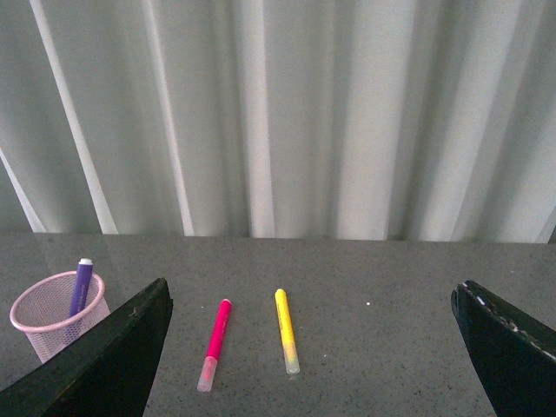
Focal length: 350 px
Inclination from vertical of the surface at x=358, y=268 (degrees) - 90°
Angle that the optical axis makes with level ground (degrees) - 28°
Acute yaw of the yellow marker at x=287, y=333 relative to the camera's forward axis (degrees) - 6°
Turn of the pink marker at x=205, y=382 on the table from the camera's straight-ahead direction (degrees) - 5°
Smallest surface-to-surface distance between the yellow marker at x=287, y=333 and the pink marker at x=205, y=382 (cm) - 6 centimeters
